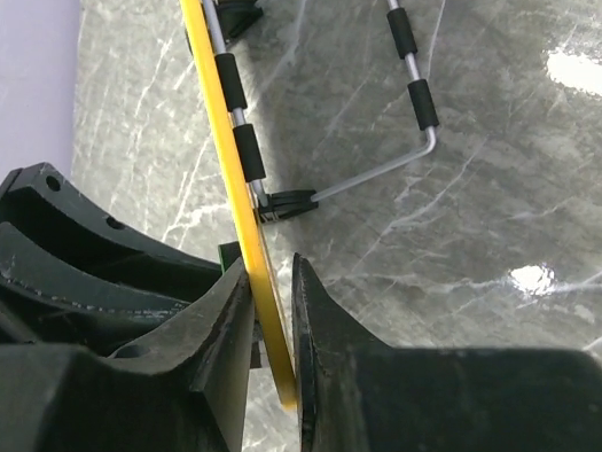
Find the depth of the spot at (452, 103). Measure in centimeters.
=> 23.4 cm
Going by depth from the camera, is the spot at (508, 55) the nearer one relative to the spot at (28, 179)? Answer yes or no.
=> no
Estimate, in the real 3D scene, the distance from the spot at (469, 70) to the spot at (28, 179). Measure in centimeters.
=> 21.1 cm
